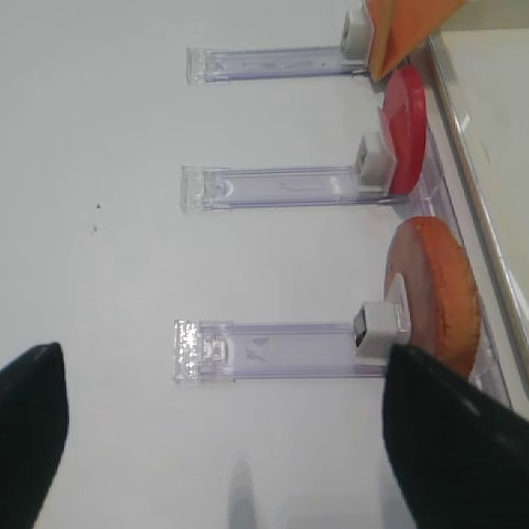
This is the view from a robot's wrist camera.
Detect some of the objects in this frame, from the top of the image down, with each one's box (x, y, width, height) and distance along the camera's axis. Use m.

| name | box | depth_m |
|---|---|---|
| white plastic block | [341, 6, 33, 58] | 0.436 |
| clear plastic rail | [186, 46, 182, 39] | 0.475 |
| red round disc | [384, 65, 43, 130] | 0.339 |
| white plastic block | [355, 132, 37, 55] | 0.363 |
| clear plastic rail | [181, 166, 227, 46] | 0.401 |
| orange round disc | [385, 217, 96, 160] | 0.241 |
| white plastic block | [354, 274, 57, 91] | 0.288 |
| clear plastic rail | [173, 321, 212, 63] | 0.332 |

